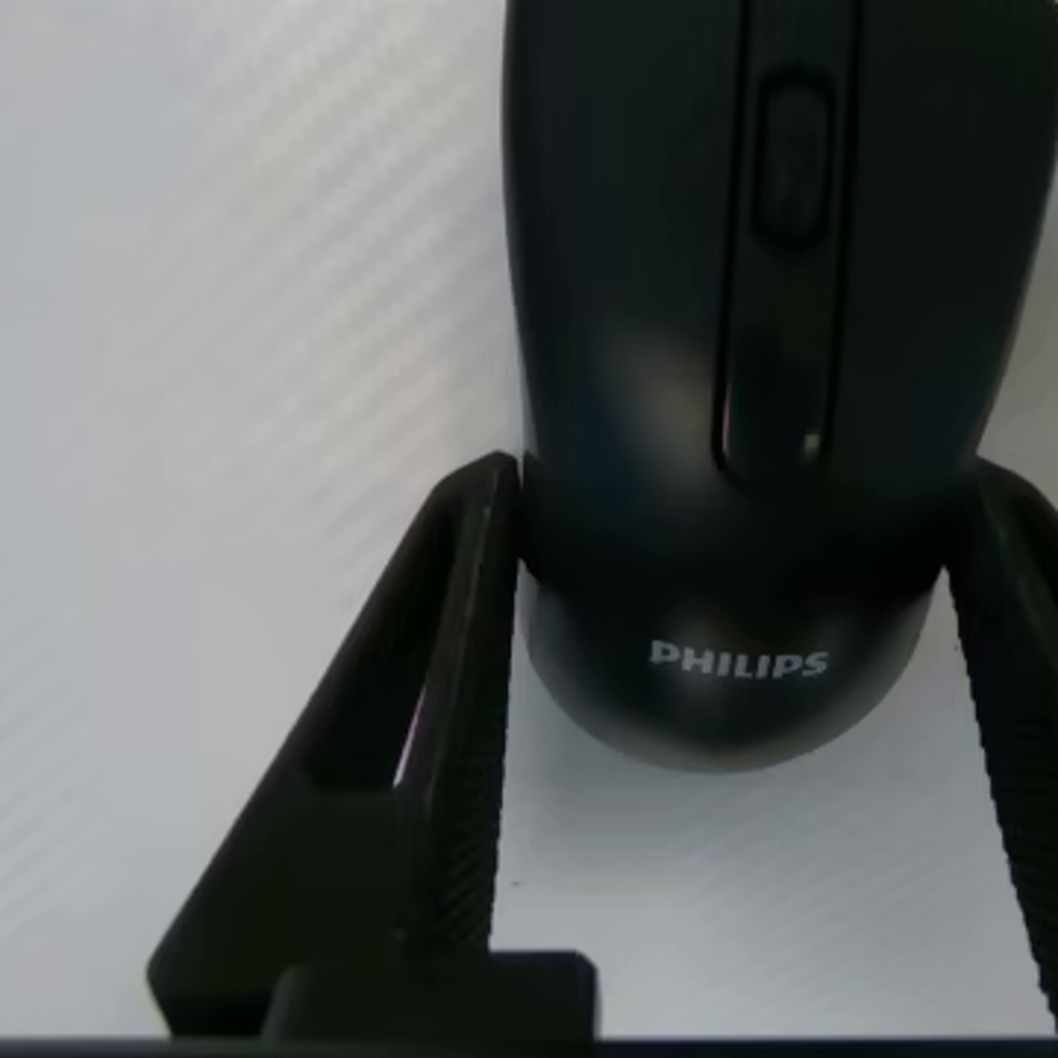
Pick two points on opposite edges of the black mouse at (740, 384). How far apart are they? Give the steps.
Actual size ≈ 5.1 cm
Edges: (527, 384), (997, 384)
Apparent size = 997 - 527 = 470 px
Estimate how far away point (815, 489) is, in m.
0.10
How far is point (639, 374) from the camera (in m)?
0.10
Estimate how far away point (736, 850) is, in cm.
16.4
